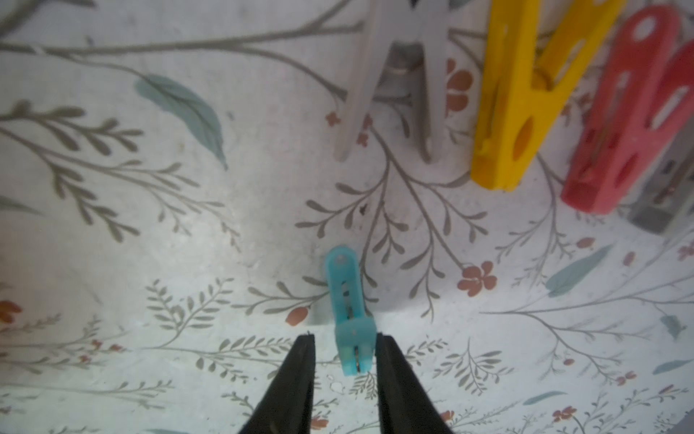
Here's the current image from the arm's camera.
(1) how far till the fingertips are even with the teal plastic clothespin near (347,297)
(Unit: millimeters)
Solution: Approx. 9 mm.
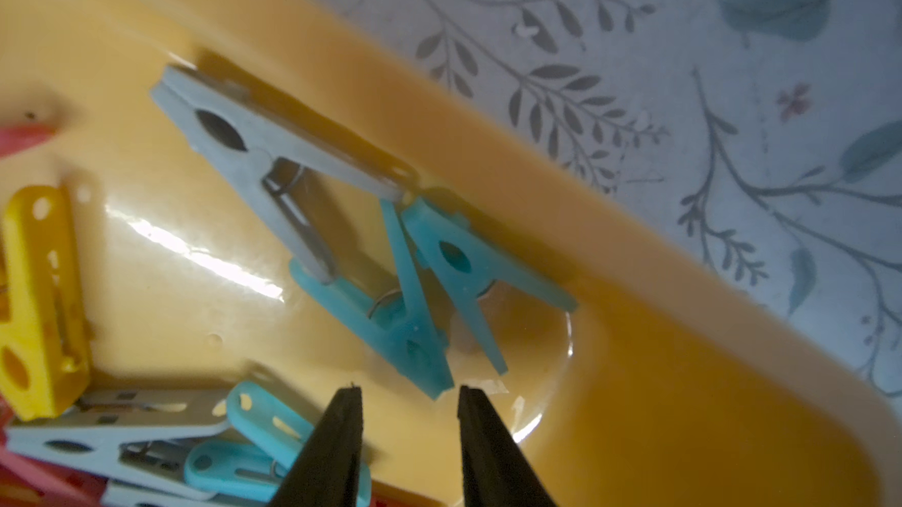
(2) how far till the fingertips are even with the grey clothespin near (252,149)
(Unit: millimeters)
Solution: Approx. 10 mm.
